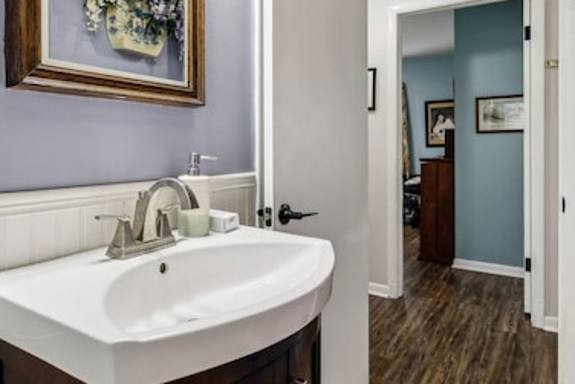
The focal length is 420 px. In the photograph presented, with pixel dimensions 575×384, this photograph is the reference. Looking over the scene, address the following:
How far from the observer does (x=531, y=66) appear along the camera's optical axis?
8.53ft

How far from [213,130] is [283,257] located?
1.59 feet

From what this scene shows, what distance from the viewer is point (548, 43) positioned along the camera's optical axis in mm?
2551

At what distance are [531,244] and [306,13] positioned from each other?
87.2 inches

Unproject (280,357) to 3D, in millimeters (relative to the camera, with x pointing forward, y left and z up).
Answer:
(728, 13, -275)

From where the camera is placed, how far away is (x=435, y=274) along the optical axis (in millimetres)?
3698

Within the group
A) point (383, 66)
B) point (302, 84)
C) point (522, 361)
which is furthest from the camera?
point (383, 66)

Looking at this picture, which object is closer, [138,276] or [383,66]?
[138,276]

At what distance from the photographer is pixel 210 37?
4.08 ft

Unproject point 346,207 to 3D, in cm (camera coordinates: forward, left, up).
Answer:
(172, -24, -6)

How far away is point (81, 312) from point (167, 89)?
0.67 metres

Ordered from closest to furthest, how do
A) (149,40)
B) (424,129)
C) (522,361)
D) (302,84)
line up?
(149,40)
(302,84)
(522,361)
(424,129)

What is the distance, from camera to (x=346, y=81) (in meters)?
1.71

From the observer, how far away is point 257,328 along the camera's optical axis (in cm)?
62

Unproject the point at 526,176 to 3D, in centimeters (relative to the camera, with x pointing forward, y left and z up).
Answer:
(281, -157, 11)

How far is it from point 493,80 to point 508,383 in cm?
245

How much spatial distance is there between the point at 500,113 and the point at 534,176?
1063mm

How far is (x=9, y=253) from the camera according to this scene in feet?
2.63

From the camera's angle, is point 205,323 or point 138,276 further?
point 138,276

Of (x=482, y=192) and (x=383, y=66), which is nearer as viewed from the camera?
(x=383, y=66)

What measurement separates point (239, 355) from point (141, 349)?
0.15 m

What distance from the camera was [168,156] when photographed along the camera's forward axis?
3.75 feet

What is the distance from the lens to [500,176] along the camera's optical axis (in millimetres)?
3576
